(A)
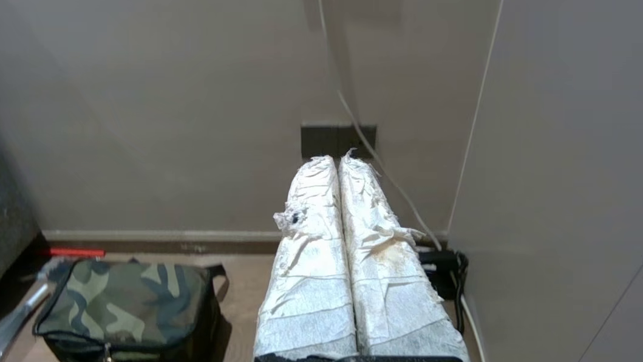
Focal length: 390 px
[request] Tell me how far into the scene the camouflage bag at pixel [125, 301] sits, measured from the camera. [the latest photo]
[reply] Approximately 76.3cm.
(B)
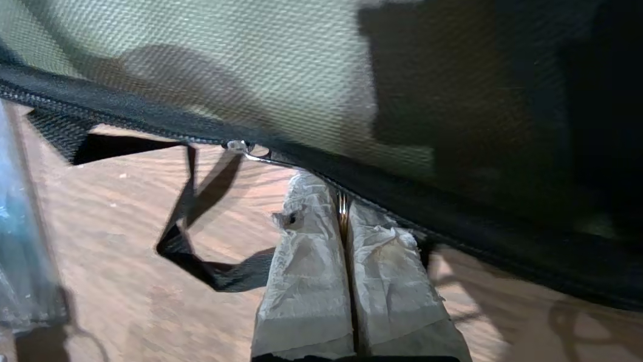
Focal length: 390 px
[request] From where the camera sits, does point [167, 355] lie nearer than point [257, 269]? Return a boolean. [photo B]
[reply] False
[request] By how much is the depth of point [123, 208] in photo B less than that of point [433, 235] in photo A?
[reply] 75.3cm.
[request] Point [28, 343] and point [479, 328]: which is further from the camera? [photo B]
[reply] Point [28, 343].
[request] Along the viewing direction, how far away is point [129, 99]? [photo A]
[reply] Approximately 86.7cm.
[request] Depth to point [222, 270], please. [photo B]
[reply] Approximately 32.6cm.
